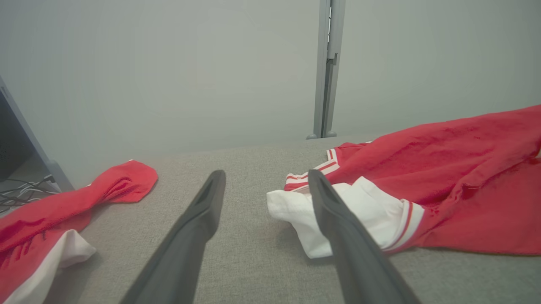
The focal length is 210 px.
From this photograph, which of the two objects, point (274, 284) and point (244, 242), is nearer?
point (274, 284)

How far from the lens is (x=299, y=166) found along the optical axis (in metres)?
0.330

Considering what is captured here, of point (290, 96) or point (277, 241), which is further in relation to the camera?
point (290, 96)

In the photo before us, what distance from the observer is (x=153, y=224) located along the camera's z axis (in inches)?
9.43

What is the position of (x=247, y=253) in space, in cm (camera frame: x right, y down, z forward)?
(-2.2, 8.9, 19.7)

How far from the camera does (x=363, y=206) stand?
18.3 cm

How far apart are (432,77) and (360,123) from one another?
0.902 ft

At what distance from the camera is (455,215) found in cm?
20.8

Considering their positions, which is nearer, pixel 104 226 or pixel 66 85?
pixel 104 226

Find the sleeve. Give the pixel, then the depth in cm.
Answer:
(367,206), 18.3 cm

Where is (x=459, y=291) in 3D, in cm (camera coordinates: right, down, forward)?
(14.9, 10.4, 15.5)

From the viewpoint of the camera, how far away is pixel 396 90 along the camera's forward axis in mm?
703

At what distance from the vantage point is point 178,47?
0.580 meters

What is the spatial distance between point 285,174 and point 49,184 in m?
1.221

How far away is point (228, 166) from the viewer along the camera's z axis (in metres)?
0.346

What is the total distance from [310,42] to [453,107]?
1.960 ft

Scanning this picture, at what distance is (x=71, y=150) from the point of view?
2.305 feet

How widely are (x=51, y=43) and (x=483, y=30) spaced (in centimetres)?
129.7
